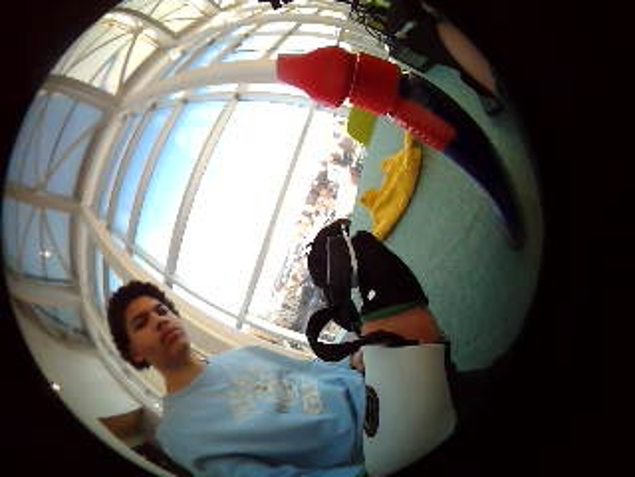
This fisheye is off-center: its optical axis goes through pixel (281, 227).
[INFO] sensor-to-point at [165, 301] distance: 14.6 in
